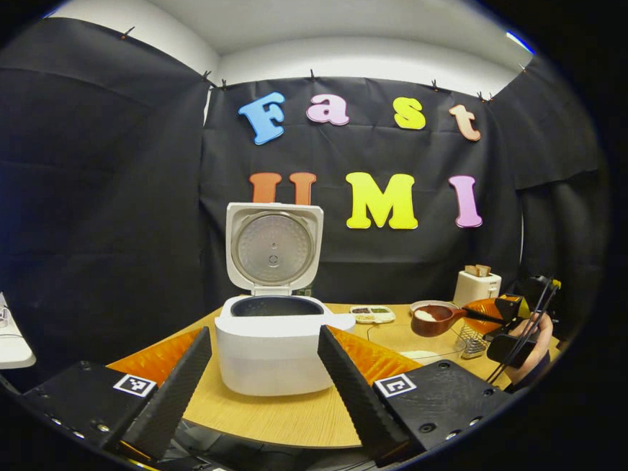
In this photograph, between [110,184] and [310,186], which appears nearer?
[110,184]

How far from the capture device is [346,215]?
1046mm

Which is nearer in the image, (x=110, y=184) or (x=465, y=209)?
(x=110, y=184)

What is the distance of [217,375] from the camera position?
13.84 inches

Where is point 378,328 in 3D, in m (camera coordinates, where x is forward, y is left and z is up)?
(0.657, -0.216, -0.330)

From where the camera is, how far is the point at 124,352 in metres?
0.572

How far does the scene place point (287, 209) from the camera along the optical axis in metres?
0.517

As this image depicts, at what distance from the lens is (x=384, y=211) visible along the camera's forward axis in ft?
3.401

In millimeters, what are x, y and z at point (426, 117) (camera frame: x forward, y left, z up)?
(1017, -674, 734)

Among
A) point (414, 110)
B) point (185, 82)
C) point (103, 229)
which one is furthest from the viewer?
point (414, 110)

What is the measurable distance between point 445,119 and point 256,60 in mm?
1761

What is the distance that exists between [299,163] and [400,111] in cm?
67.9

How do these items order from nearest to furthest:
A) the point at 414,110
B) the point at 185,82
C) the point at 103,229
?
the point at 103,229 → the point at 185,82 → the point at 414,110

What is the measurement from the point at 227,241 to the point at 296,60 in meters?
2.030

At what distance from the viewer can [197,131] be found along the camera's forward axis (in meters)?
0.955

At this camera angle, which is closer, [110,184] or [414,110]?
[110,184]

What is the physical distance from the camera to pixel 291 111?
1056mm

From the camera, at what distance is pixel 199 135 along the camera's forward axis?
0.972 metres

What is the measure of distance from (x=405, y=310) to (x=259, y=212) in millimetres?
701

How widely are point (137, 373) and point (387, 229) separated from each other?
3.475 feet

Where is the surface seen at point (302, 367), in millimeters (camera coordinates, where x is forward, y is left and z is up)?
(287, 8, -221)

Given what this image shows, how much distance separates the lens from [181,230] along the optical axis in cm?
91.6

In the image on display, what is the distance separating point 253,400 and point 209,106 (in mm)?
1461
